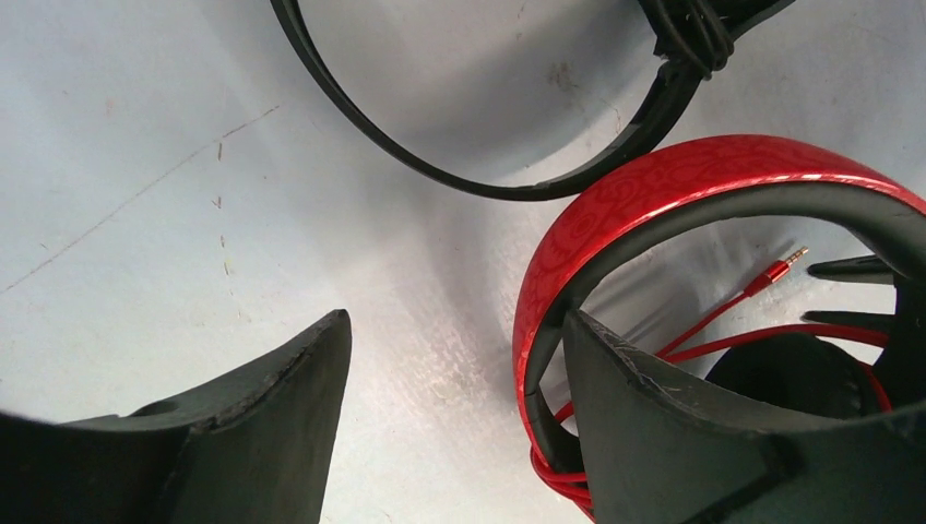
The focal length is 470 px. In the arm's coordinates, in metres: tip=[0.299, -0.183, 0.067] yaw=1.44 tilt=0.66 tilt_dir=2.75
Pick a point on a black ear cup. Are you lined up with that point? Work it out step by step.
Black ear cup: at (788, 370)
Going straight down, the gripper lands at: (433, 269)
Gap right in the picture ≈ 0.159 m
Gap up in the picture ≈ -0.048 m
Picture right, in the arm's axes = (cos(yaw), sin(yaw)) = (cos(1.44), sin(1.44)) = (0.130, 0.991)
Picture up, in the arm's axes = (-sin(yaw), cos(yaw)) = (-0.991, 0.130)
Move = gap right * picture right + gap up * picture up = 0.159 * (0.130, 0.991) + (-0.048) * (-0.991, 0.130) = (0.068, 0.151) m
Target = tip + move = (0.299, -0.183) + (0.068, 0.151) = (0.367, -0.032) m
Length of the move = sqrt(0.068^2 + 0.151^2) = 0.166 m
Lined up (within 0.02 m)? 0.166 >= 0.02, so no
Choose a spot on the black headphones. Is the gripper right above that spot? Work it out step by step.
Black headphones: at (699, 26)
Going straight down, the gripper lands at: (433, 269)
Gap right in the picture ≈ 0.083 m
Gap up in the picture ≈ 0.091 m
Picture right, in the arm's axes = (cos(yaw), sin(yaw)) = (cos(1.44), sin(1.44)) = (0.130, 0.991)
Picture up, in the arm's axes = (-sin(yaw), cos(yaw)) = (-0.991, 0.130)
Move = gap right * picture right + gap up * picture up = 0.083 * (0.130, 0.991) + 0.091 * (-0.991, 0.130) = (-0.079, 0.094) m
Target = tip + move = (0.299, -0.183) + (-0.079, 0.094) = (0.220, -0.089) m
Length of the move = sqrt((-0.079)^2 + 0.094^2) = 0.123 m
Lined up (within 0.02 m)? 0.123 >= 0.02, so no
